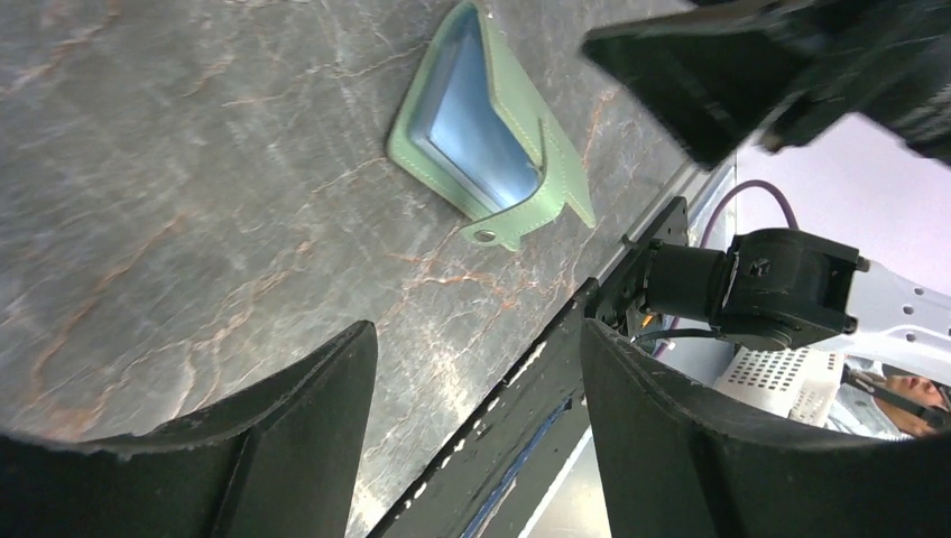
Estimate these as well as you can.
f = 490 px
1. how far from the sage-green card holder at pixel (480, 189) are the gripper tips right now
No need to be exact.
~10 cm.
